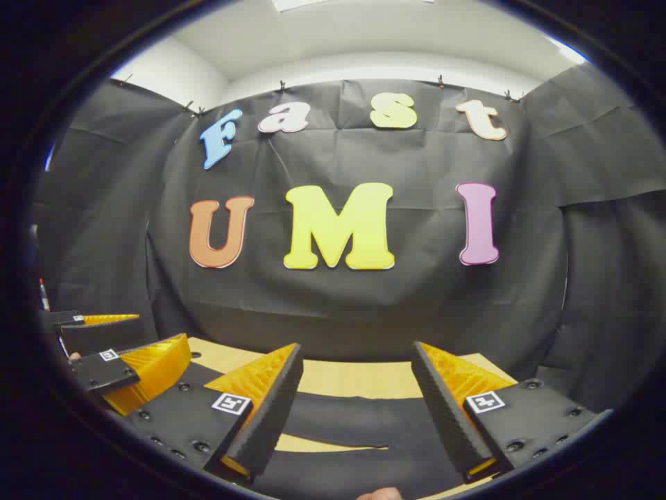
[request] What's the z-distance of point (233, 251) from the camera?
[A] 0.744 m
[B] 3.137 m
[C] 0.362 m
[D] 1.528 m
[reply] A
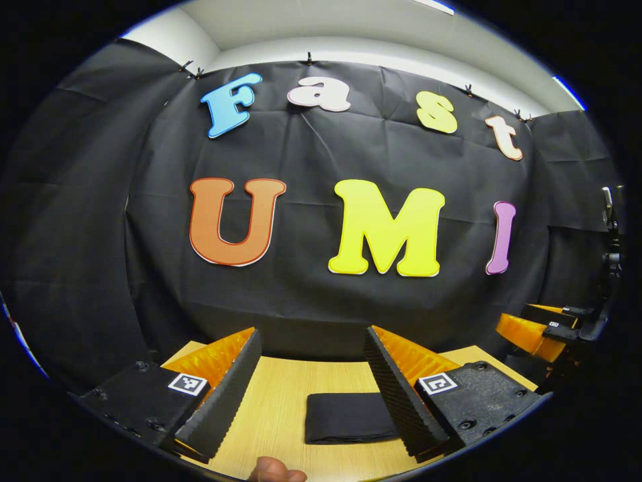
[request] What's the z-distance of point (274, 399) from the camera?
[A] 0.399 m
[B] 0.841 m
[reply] A
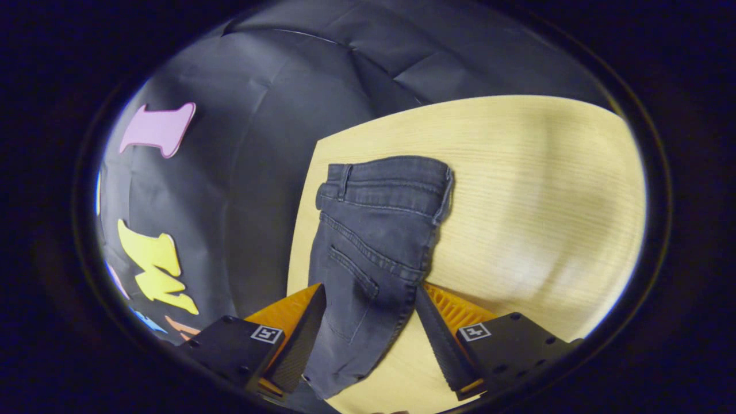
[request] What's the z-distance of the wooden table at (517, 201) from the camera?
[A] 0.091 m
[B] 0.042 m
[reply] A
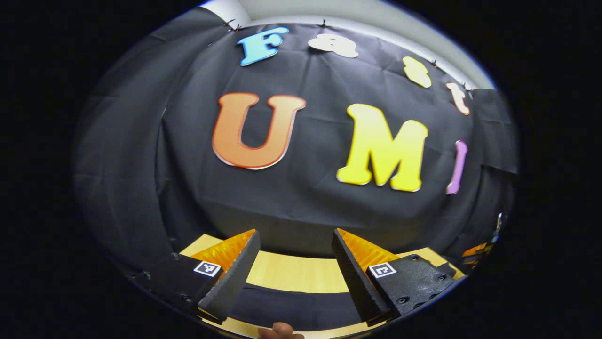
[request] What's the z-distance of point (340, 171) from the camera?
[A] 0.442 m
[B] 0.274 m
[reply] A
